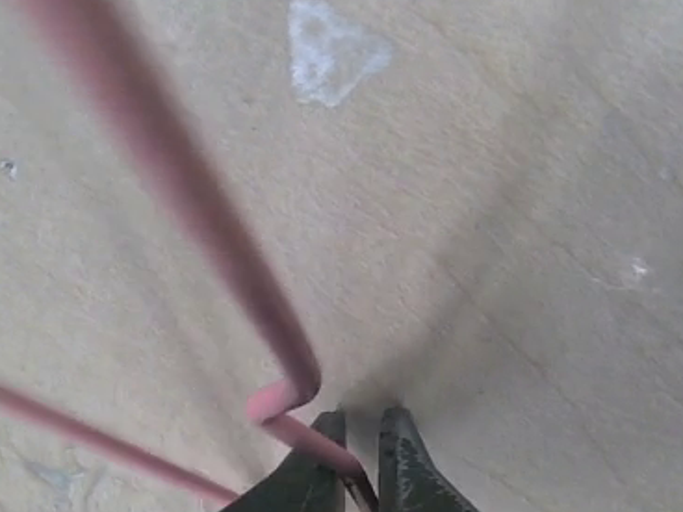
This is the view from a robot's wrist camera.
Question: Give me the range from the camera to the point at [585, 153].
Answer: 4.6 inches

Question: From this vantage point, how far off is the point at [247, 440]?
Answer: 6.3 inches

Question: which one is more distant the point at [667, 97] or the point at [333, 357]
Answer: the point at [333, 357]

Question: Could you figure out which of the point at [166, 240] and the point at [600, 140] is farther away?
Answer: the point at [166, 240]

